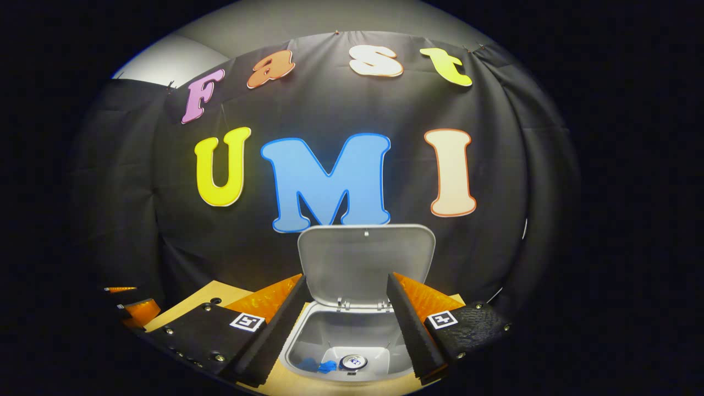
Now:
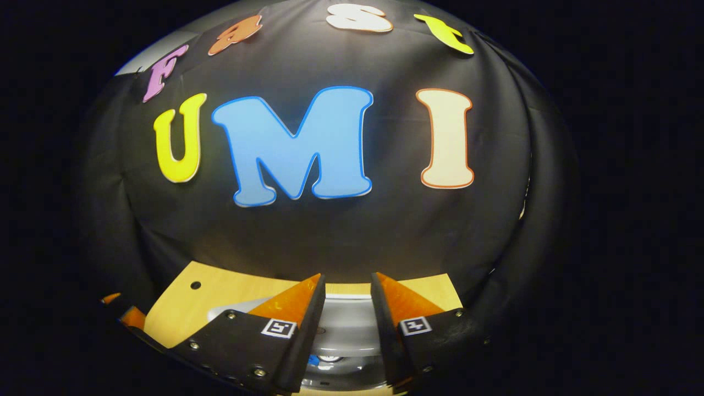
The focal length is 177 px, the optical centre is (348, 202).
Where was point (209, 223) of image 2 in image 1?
[241, 245]
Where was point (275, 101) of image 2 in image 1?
[313, 143]
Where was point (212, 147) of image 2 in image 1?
[254, 178]
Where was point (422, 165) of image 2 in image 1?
[431, 198]
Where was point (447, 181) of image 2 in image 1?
[453, 210]
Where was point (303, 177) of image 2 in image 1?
[334, 210]
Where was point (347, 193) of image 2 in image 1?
[370, 223]
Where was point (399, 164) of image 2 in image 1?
[413, 197]
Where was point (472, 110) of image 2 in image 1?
[471, 144]
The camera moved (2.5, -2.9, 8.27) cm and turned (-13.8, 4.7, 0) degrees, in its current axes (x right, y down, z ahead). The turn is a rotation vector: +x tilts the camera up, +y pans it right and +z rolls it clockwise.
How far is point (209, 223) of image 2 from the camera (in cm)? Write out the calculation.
In image 1: (241, 245)
Lens distortion: too large to triangulate
Depth ≈ 41.2 cm
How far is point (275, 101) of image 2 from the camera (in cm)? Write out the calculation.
In image 1: (313, 143)
Lens distortion: too large to triangulate
Depth ≈ 28.6 cm
